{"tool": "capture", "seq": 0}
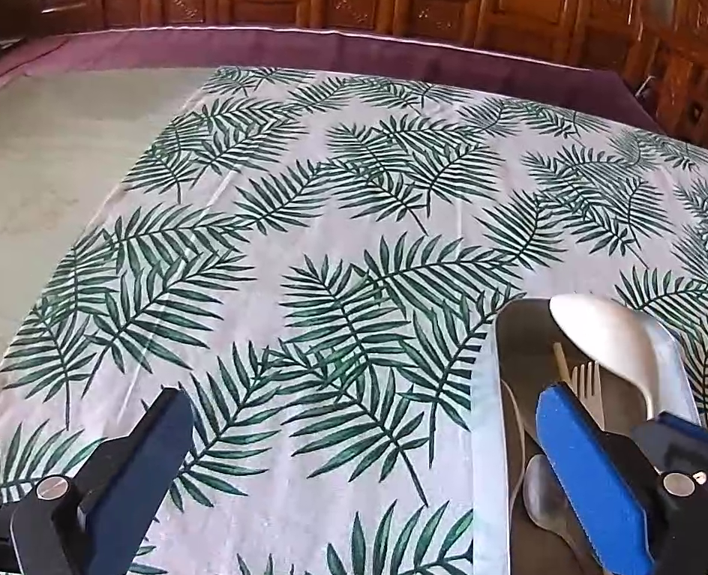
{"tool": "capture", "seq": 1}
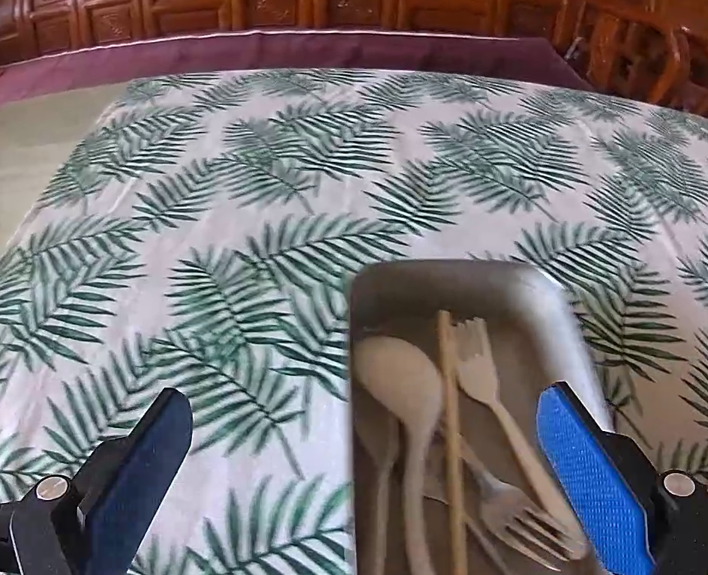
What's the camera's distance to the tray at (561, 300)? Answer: Roughly 0.238 m
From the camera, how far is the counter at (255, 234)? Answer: Roughly 0.344 m
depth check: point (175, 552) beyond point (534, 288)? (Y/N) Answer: N
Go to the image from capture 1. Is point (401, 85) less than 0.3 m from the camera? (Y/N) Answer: N
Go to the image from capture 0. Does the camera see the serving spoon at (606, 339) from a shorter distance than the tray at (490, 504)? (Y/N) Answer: N
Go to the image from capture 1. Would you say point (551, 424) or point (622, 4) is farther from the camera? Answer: Point (622, 4)
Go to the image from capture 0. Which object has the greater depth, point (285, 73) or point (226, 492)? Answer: Point (285, 73)
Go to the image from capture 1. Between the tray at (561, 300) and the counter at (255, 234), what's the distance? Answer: Roughly 0.223 m
